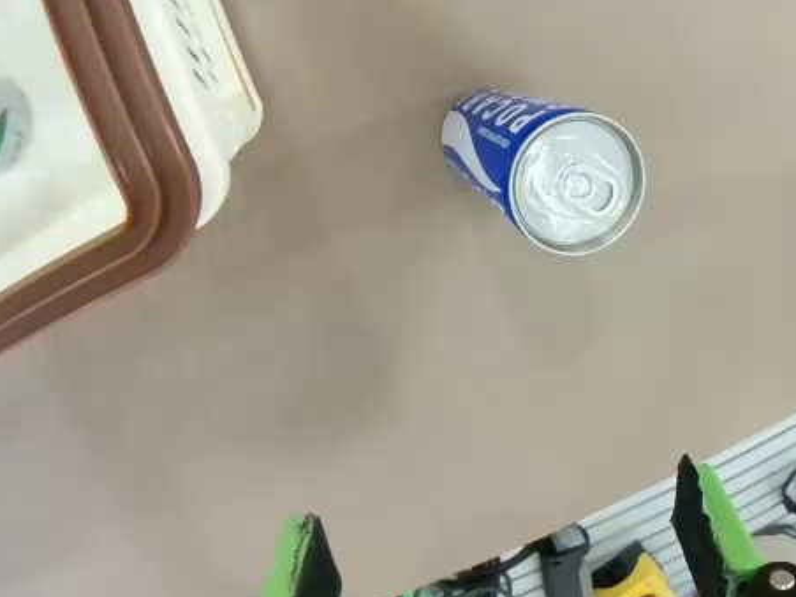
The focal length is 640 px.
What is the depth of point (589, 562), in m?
0.708
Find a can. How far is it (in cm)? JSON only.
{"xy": [560, 168], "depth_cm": 21.7}
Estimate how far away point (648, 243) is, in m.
0.386
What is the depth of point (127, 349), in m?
0.338
